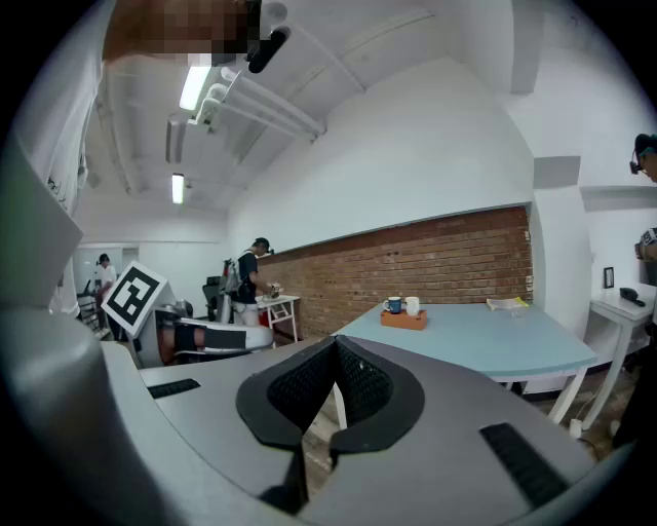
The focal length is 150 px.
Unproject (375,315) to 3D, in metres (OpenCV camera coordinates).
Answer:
(0.286, 0.391, 1.053)

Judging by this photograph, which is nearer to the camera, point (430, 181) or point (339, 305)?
point (430, 181)

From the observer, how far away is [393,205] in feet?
3.729

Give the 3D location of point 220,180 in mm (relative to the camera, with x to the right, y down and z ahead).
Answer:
(-2425, -1707, 2614)

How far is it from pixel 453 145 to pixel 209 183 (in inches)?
160.70

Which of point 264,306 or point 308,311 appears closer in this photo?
point 264,306

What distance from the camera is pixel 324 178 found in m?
1.576

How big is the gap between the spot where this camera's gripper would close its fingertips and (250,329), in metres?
0.097

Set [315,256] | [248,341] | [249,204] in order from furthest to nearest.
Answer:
[249,204] → [315,256] → [248,341]

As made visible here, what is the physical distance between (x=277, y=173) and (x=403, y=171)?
1.984 m

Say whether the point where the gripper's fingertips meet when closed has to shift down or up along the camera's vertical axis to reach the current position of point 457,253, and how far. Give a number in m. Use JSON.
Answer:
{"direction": "up", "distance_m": 0.111}

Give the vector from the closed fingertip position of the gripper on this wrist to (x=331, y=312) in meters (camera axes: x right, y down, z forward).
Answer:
(-0.040, 0.551, 1.651)

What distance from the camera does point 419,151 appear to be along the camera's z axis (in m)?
0.963

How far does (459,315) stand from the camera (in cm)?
77.3

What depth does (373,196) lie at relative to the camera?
1238 mm

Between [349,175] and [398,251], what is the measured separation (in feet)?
2.800

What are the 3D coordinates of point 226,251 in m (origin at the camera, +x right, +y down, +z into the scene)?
(-3.080, -0.282, 3.863)

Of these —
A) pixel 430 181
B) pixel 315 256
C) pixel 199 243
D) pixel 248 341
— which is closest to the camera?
pixel 248 341

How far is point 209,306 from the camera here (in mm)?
2424

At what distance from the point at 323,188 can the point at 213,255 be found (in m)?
3.824

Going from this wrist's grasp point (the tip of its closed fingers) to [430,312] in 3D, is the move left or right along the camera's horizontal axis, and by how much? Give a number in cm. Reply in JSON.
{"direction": "right", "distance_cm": 66.0}

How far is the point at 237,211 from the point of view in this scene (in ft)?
11.214

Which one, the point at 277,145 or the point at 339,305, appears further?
the point at 277,145

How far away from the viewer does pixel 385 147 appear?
3.713 feet

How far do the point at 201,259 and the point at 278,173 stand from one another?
3.162 meters

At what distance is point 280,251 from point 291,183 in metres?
0.965

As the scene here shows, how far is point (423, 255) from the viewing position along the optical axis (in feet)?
3.714
